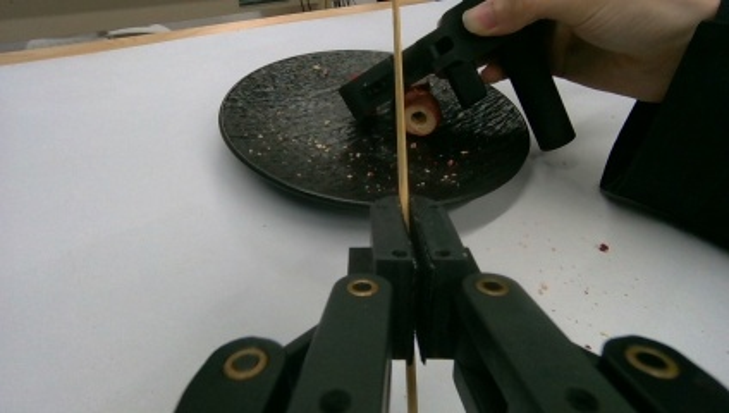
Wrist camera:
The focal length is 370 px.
Given 80 mm, is pixel 138,389 nearer the camera than that? Answer: No.
Given 500 mm, is pixel 609,296 nearer the camera than that? Answer: Yes.
Given 80 mm, is pixel 664,276 nearer the camera than that? Answer: No.
